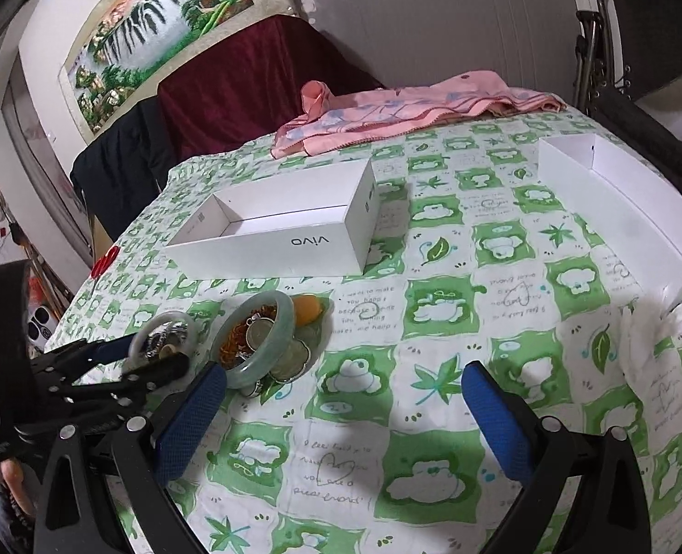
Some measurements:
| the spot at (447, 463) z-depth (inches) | 3.8 |
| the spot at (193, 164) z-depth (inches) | 24.6 |
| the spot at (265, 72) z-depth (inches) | 19.0 |
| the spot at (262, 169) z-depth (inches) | 16.5 |
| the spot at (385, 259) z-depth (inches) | 7.9 |
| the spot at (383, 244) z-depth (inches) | 8.3 |
